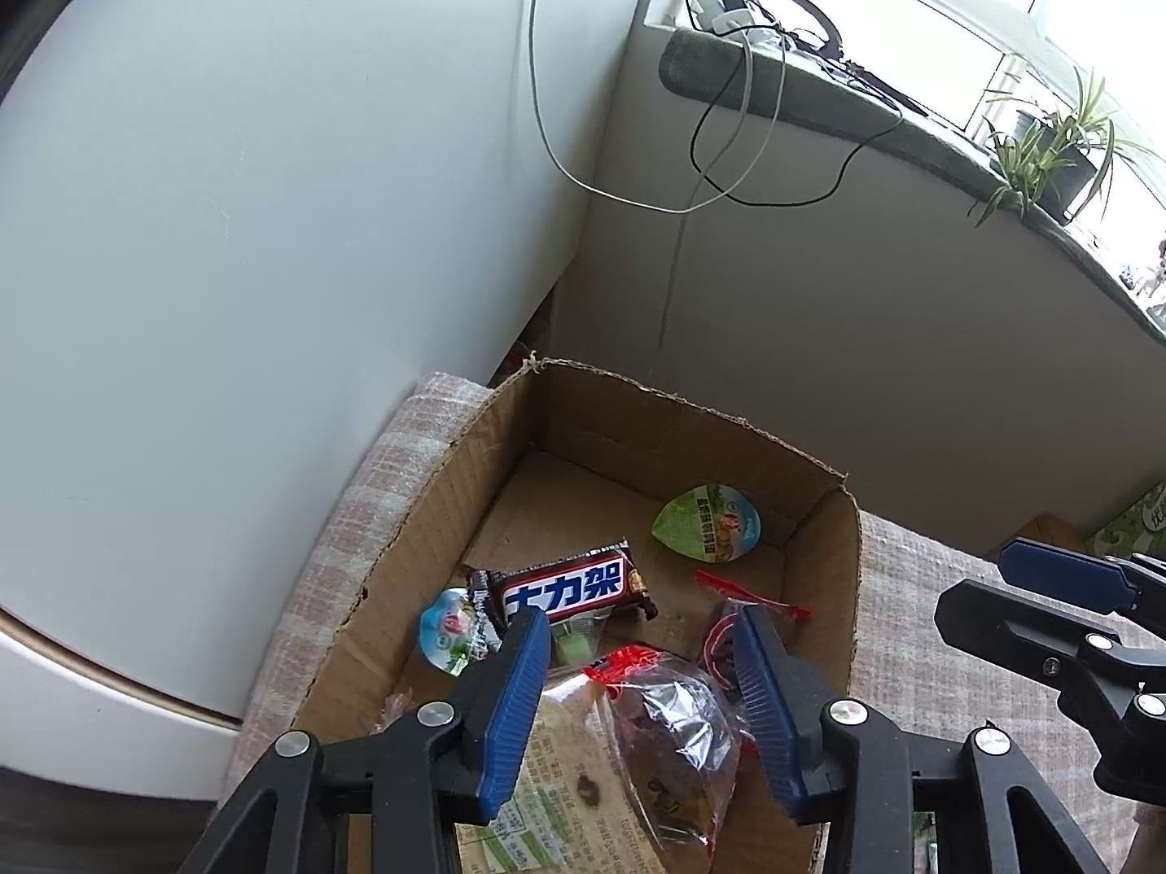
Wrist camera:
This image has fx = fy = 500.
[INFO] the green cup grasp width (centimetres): 4.7
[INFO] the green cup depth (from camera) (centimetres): 24.0
